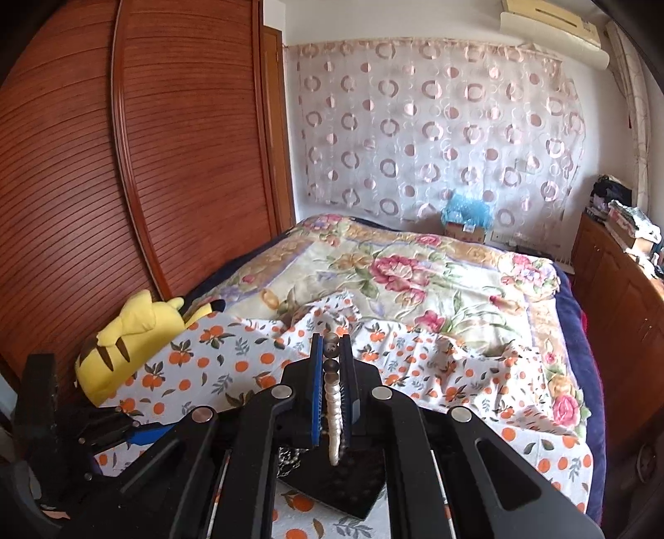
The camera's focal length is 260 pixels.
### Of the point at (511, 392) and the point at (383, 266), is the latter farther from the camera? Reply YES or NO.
YES

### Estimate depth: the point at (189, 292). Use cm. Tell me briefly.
Roughly 92.6cm.

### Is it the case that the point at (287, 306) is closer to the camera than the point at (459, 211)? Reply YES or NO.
YES

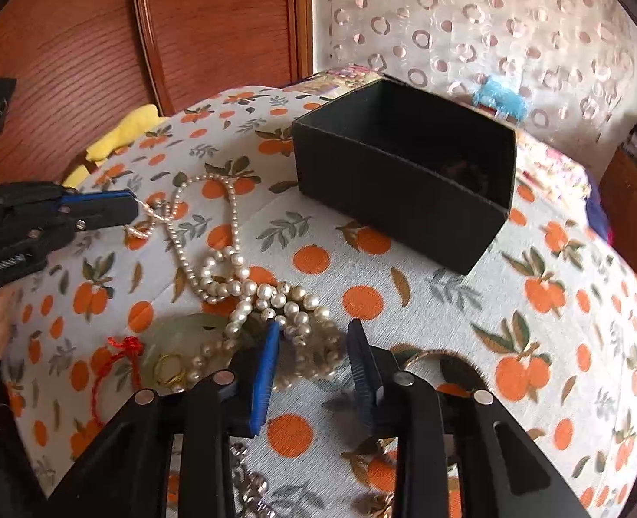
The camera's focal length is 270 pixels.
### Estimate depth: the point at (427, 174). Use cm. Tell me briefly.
Roughly 11.3cm.

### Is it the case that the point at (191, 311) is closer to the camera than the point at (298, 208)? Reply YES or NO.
YES

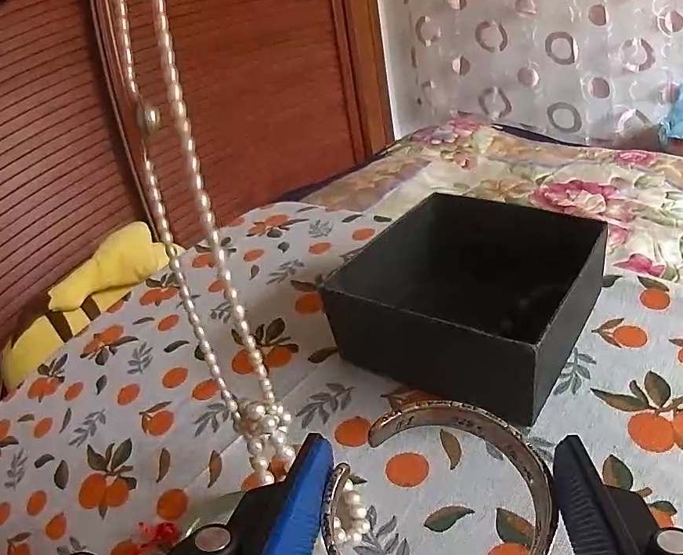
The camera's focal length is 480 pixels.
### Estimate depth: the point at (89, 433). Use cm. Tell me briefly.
Roughly 29.6cm.

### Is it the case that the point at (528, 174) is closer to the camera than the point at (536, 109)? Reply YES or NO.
YES

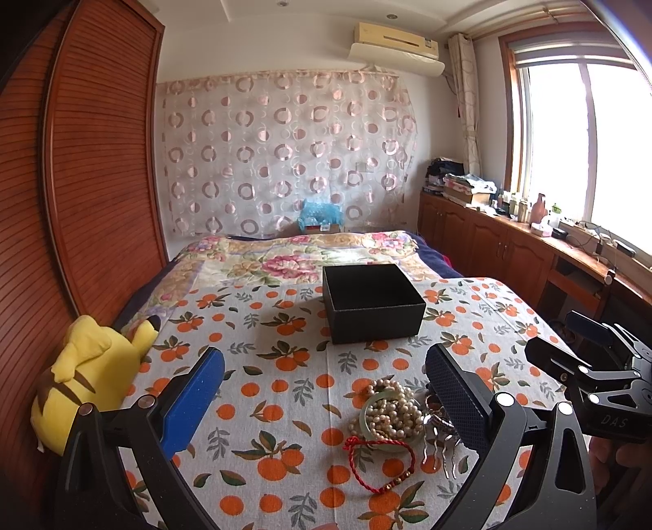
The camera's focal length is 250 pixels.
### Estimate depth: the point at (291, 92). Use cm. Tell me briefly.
Roughly 165.8cm.

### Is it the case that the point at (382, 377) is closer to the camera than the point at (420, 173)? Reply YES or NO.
YES

